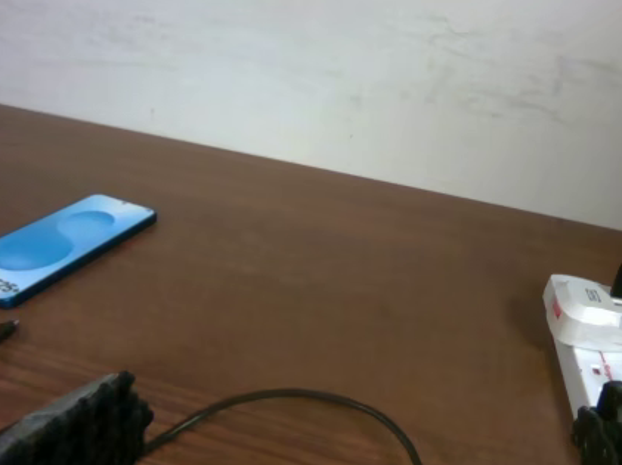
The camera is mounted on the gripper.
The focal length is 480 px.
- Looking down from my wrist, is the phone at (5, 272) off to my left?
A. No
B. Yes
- B. Yes
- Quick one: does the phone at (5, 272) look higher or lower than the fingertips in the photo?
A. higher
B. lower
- A. higher
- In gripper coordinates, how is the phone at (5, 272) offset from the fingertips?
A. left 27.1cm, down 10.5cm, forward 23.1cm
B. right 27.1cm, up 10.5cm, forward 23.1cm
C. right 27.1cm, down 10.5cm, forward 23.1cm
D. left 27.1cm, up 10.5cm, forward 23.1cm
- A. left 27.1cm, down 10.5cm, forward 23.1cm
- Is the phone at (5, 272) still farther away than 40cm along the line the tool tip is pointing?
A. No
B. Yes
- A. No
